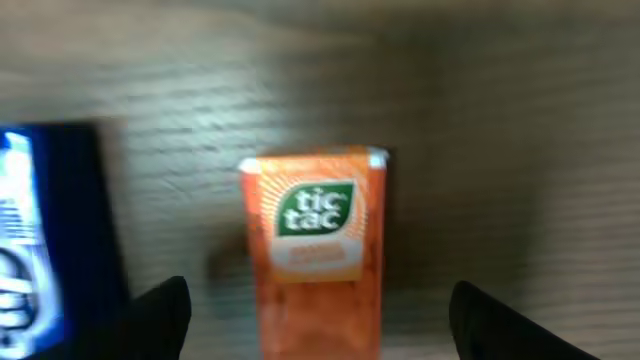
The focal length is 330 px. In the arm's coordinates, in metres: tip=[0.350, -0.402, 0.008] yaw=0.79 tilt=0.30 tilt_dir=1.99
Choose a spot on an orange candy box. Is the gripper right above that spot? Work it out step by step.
Orange candy box: at (315, 249)
Where the gripper would land: (313, 300)
Gap right in the image ≈ 0.000 m
Gap up in the image ≈ 0.018 m
Image right, in the arm's axes = (cos(yaw), sin(yaw)) = (cos(0.79), sin(0.79)) = (0.704, 0.710)
Image up, in the arm's axes = (-sin(yaw), cos(yaw)) = (-0.710, 0.704)
Move = gap right × image right + gap up × image up = 0.000 × (0.704, 0.710) + 0.018 × (-0.710, 0.704) = (-0.013, 0.013) m
Target = tip + move = (0.350, -0.402) + (-0.013, 0.013) = (0.337, -0.389) m
Distance to move = √((-0.013)² + 0.013²) = 0.018 m
Lined up (within 0.02 m)? 0.018 < 0.02, so yes
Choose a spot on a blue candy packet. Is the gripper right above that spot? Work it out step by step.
Blue candy packet: at (41, 240)
Where the gripper would land: (313, 300)
Gap right in the image ≈ -0.073 m
Gap up in the image ≈ 0.022 m
Image right, in the arm's axes = (cos(yaw), sin(yaw)) = (cos(0.79), sin(0.79)) = (0.704, 0.710)
Image up, in the arm's axes = (-sin(yaw), cos(yaw)) = (-0.710, 0.704)
Move = gap right × image right + gap up × image up = -0.073 × (0.704, 0.710) + 0.022 × (-0.710, 0.704) = (-0.067, -0.036) m
Target = tip + move = (0.350, -0.402) + (-0.067, -0.036) = (0.283, -0.438) m
Distance to move = √((-0.067)² + (-0.036)²) = 0.076 m
Lined up (within 0.02 m)? 0.076 ≥ 0.02, so no
